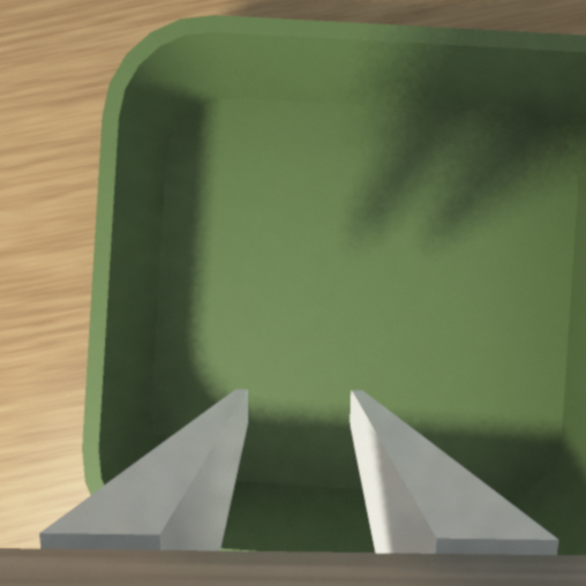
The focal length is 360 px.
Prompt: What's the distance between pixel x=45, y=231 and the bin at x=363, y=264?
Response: 20.5 centimetres

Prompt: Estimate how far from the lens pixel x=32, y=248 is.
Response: 23.1 centimetres

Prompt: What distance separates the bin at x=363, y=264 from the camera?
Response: 22.2 centimetres

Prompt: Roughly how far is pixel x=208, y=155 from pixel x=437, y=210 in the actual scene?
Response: 14.8 centimetres

